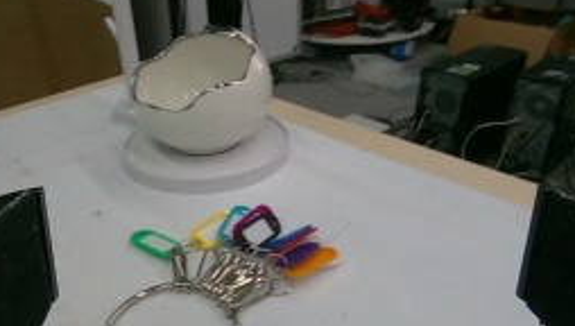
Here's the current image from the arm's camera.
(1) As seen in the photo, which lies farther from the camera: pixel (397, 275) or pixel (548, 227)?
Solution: pixel (397, 275)
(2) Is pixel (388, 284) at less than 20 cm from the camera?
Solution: no
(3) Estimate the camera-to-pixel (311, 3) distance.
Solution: 305.9 cm
